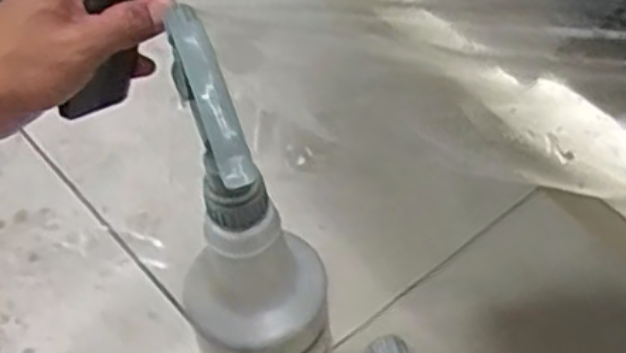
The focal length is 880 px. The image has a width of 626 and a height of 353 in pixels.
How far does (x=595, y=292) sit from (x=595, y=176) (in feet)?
1.328

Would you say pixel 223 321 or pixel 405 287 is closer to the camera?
pixel 223 321

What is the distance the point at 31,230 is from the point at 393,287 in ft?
1.044

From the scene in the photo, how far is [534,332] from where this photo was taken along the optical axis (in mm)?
659

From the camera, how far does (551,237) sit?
0.704m

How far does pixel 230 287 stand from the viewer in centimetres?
49.9

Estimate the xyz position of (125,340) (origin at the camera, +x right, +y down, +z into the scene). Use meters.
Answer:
(-0.146, 0.128, 0.692)

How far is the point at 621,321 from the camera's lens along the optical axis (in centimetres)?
66.4

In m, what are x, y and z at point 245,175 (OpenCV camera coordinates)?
(-0.030, -0.001, 0.389)

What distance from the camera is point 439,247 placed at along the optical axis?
71.8 centimetres

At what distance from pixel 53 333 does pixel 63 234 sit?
96 millimetres

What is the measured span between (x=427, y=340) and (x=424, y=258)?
0.081 metres

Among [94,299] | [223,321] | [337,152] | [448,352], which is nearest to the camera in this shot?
[223,321]

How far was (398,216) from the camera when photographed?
75.5cm

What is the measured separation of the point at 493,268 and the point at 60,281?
1.160 feet

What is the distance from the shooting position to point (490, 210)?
72.9cm

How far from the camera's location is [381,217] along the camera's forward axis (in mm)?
757

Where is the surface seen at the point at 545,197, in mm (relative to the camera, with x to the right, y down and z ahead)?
(194, 18, 721)

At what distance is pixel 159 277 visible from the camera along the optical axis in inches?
28.54

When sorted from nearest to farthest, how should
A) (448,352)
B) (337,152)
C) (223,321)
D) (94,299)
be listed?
(223,321) → (448,352) → (94,299) → (337,152)

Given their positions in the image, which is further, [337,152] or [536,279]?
[337,152]

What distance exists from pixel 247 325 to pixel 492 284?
267 mm
